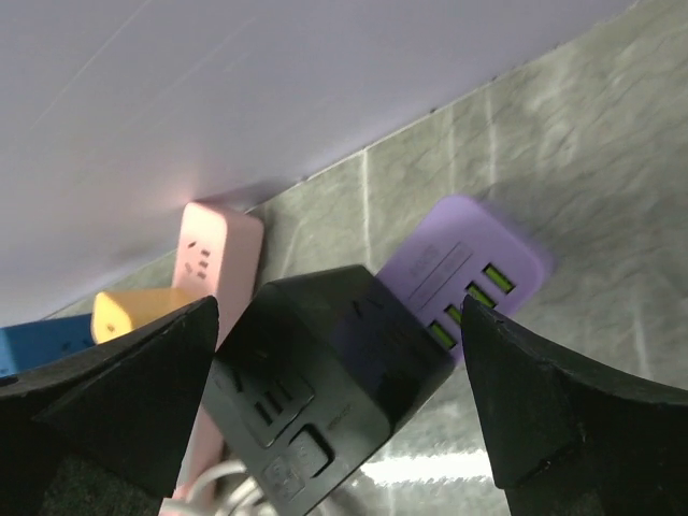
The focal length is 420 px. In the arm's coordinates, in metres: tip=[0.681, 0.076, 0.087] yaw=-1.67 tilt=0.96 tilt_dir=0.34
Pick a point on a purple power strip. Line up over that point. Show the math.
Purple power strip: pixel (468, 263)
Where the gripper would land: (337, 308)
Error right in the image ~ 0.036 m
Error up in the image ~ 0.015 m
Image right, in the arm's axes = (cos(yaw), sin(yaw)) = (cos(-1.67), sin(-1.67)) = (-0.099, -0.995)
Image up, in the arm's axes = (-sin(yaw), cos(yaw)) = (0.995, -0.099)
Move = error right * image right + error up * image up = 0.036 * (-0.099, -0.995) + 0.015 * (0.995, -0.099) = (0.011, -0.037) m
New position = tip + move = (0.681, 0.076) + (0.011, -0.037) = (0.692, 0.039) m
Distance to move = sqrt(0.011**2 + (-0.037)**2) = 0.039 m
Lined up to begin with (within 0.02 m)? 0.039 >= 0.02, so no
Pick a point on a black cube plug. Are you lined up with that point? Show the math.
Black cube plug: pixel (323, 376)
Where the gripper would land: (337, 308)
Error right in the image ~ 0.014 m (as if seen from straight overhead; perspective puts the point's pixel left of the landing spot)
Error up in the image ~ -0.015 m
Image right, in the arm's axes = (cos(yaw), sin(yaw)) = (cos(-1.67), sin(-1.67)) = (-0.099, -0.995)
Image up, in the arm's axes = (-sin(yaw), cos(yaw)) = (0.995, -0.099)
Move = error right * image right + error up * image up = 0.014 * (-0.099, -0.995) + (-0.015) * (0.995, -0.099) = (-0.016, -0.012) m
New position = tip + move = (0.681, 0.076) + (-0.016, -0.012) = (0.665, 0.064) m
Distance to move = sqrt((-0.016)**2 + (-0.012)**2) = 0.02000 m
Lined up (within 0.02 m)? 0.02000 >= 0.02, so no
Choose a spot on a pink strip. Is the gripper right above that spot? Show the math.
Pink strip: pixel (220, 253)
Where the gripper would land: (337, 308)
Error right in the image ~ -0.094 m
Error up in the image ~ 0.017 m
Image right, in the arm's axes = (cos(yaw), sin(yaw)) = (cos(-1.67), sin(-1.67)) = (-0.099, -0.995)
Image up, in the arm's axes = (-sin(yaw), cos(yaw)) = (0.995, -0.099)
Move = error right * image right + error up * image up = -0.094 * (-0.099, -0.995) + 0.017 * (0.995, -0.099) = (0.026, 0.092) m
New position = tip + move = (0.681, 0.076) + (0.026, 0.092) = (0.707, 0.168) m
Distance to move = sqrt(0.026**2 + 0.092**2) = 0.096 m
Lined up (within 0.02 m)? 0.096 >= 0.02, so no
